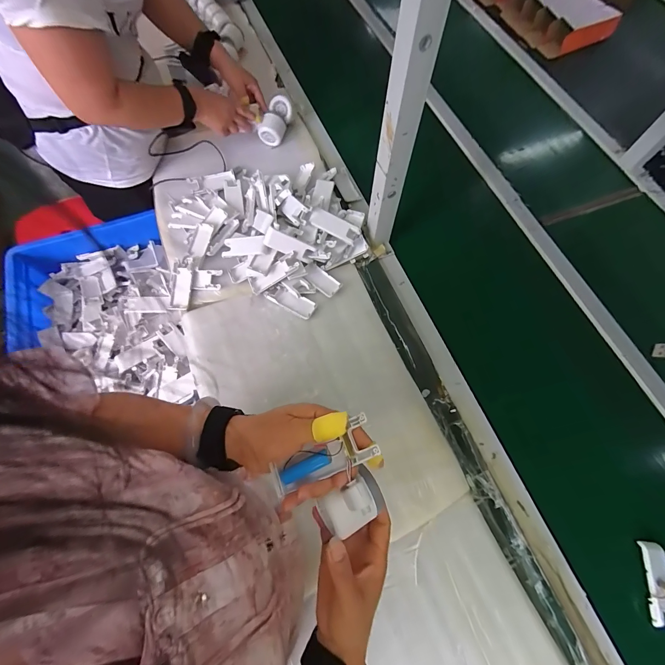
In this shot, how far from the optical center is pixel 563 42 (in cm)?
99.3

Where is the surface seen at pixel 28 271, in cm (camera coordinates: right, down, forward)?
(-70.9, -14.1, 77.3)

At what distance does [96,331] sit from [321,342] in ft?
1.611

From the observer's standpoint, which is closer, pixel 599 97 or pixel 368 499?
pixel 368 499

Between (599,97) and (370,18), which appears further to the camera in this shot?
(370,18)

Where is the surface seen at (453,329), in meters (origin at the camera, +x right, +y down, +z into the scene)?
(0.311, -0.008, 0.849)

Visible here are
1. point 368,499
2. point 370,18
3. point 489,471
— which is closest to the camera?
point 368,499

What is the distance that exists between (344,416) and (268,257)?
17.28 inches

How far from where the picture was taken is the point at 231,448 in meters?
0.324

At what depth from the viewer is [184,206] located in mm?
728

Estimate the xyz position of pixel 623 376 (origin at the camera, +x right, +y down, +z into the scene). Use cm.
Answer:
(58.3, 8.7, 66.6)

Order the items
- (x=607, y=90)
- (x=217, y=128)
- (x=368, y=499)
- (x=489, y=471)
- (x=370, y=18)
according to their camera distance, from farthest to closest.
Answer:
(x=370, y=18) → (x=607, y=90) → (x=217, y=128) → (x=489, y=471) → (x=368, y=499)

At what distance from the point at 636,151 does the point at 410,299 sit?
691 mm

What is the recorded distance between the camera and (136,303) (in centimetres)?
73.7

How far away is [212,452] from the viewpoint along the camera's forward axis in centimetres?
32.5

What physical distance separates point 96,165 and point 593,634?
1206 mm

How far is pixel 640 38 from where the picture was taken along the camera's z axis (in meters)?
1.076

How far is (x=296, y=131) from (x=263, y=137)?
10.0 centimetres

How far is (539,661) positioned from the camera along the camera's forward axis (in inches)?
17.69

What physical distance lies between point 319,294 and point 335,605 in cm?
48.7

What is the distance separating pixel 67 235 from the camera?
0.785 metres

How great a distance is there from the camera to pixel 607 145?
34.26 inches

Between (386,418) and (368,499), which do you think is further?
(386,418)
